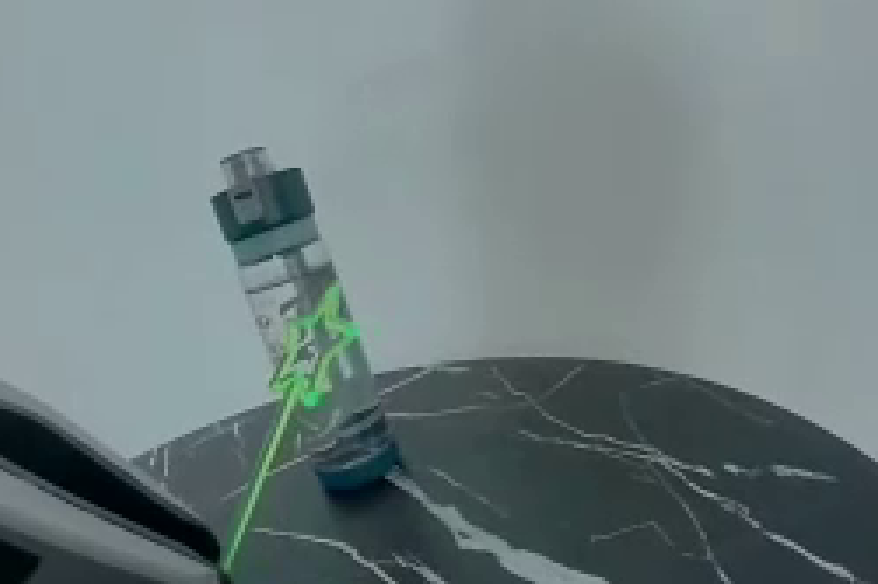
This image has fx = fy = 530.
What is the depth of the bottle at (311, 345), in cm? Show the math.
Physical size ≈ 25.4 cm
Edge pixels: (249, 153), (357, 486)
Size in the image = √((357 - 249)² + (486 - 153)²) = 350 px
Distance from the camera = focal length × physical size / size in the image = 530 × 25.4 / 350 = 38.5 cm
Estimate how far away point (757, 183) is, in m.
0.464
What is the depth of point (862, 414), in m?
0.481
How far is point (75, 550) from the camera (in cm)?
11.0
